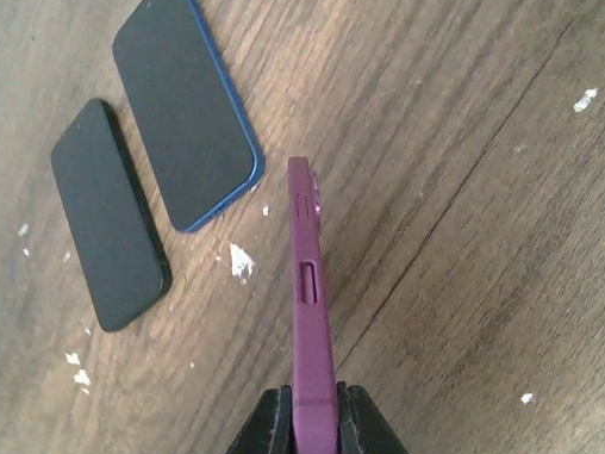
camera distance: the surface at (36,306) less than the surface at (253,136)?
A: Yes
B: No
B: No
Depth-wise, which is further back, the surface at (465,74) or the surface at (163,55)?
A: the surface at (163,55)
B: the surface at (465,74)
A: the surface at (163,55)
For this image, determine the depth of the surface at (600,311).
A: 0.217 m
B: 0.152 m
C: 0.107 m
B: 0.152 m
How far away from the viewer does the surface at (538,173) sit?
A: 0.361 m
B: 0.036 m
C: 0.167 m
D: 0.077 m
C: 0.167 m
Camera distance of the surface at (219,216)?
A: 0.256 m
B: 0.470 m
A: 0.256 m
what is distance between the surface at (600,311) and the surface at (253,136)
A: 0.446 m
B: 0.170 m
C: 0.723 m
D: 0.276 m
B: 0.170 m
